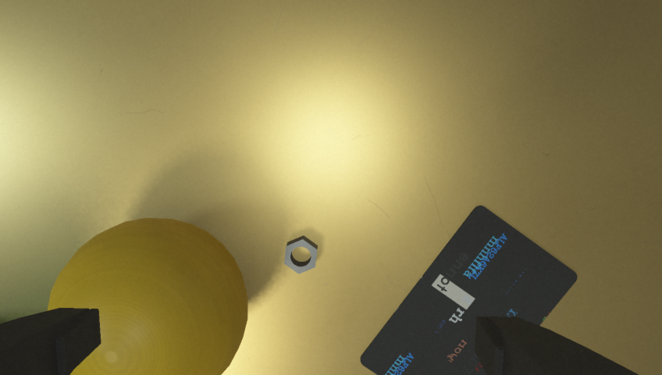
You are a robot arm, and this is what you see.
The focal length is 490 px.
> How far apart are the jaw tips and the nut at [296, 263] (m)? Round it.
About 0.09m.
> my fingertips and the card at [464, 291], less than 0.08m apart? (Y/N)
N.
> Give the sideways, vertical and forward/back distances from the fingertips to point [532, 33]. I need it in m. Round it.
Right: 0.09m, up: 0.08m, forward: 0.10m.
